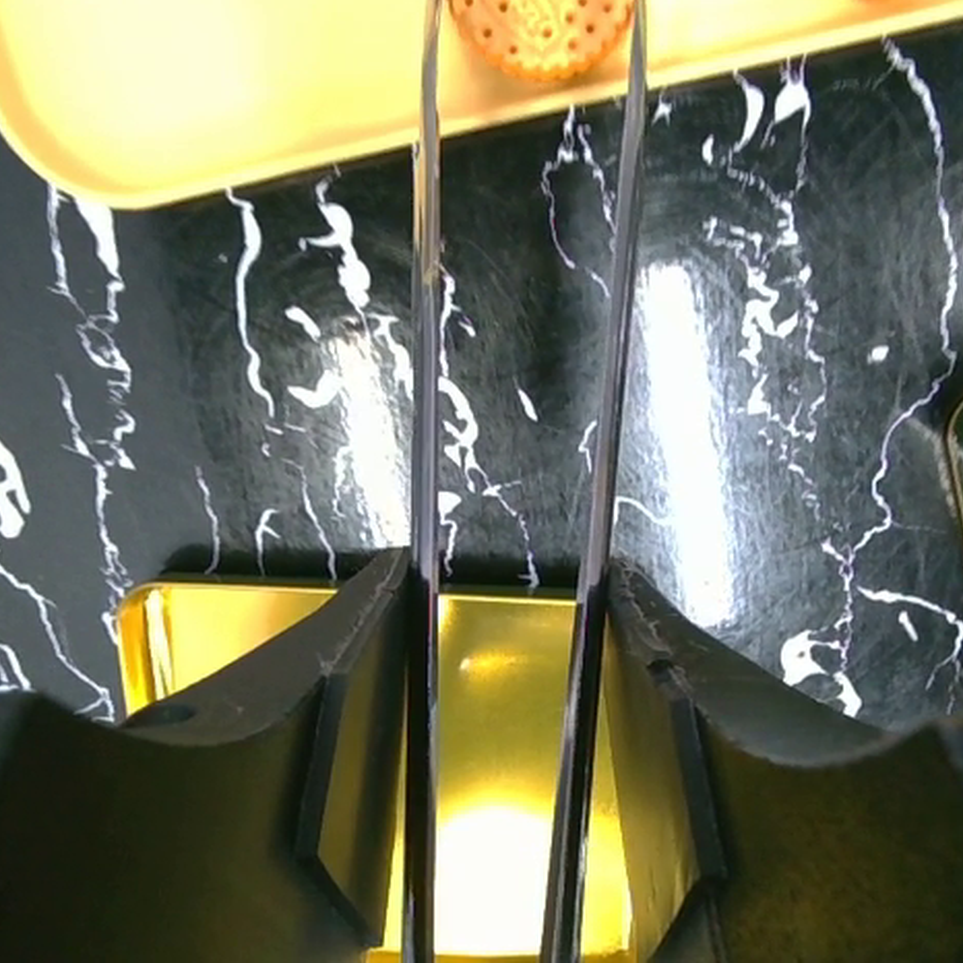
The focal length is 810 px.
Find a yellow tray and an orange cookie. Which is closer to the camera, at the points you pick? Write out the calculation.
Yellow tray: pixel (143, 85), depth: about 21.4 cm
Orange cookie: pixel (544, 23), depth: about 19.3 cm
Compare the depths: 19.3 < 21.4
Answer: orange cookie
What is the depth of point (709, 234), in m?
0.223
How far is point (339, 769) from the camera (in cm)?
8.4
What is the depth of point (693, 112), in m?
0.214
